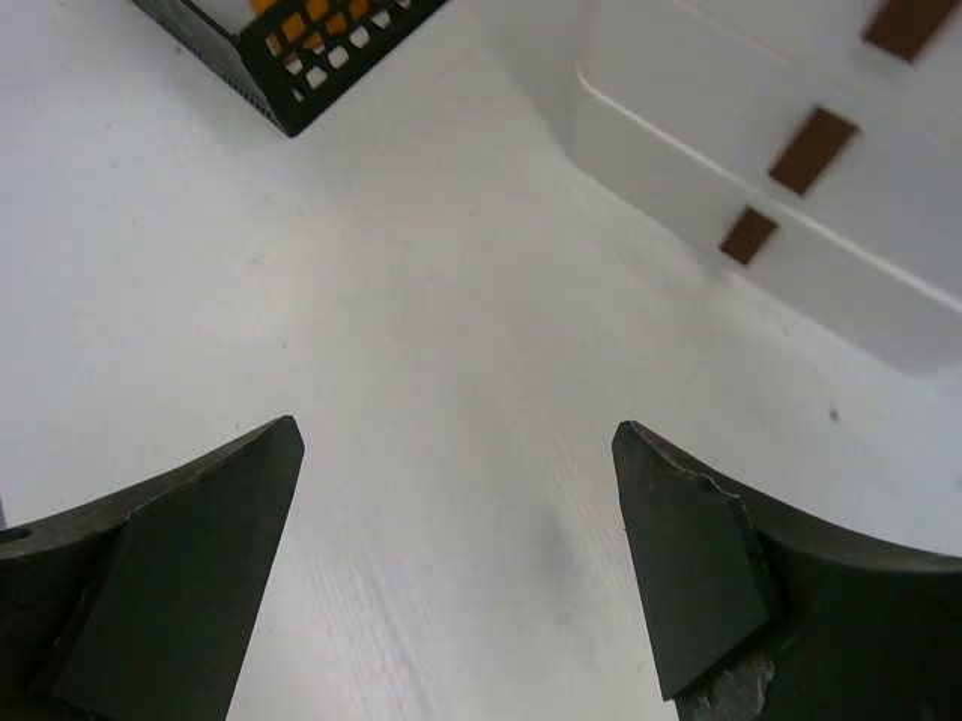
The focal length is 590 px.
Quick check: width of the brown handle located at (822, 135)? Tell me briefly. Somewhere near 1.9 centimeters.
What's the overall length of the brown handle located at (822, 135)? Tell me briefly. Maybe 3.6 centimeters.
Give me the range from the camera to the brown handle located at (822, 135). Tell me briefly. 24.4 centimeters.
Checking: how far is the basket located at (295, 59) from my camera right now? Tell me briefly. About 39.2 centimeters.
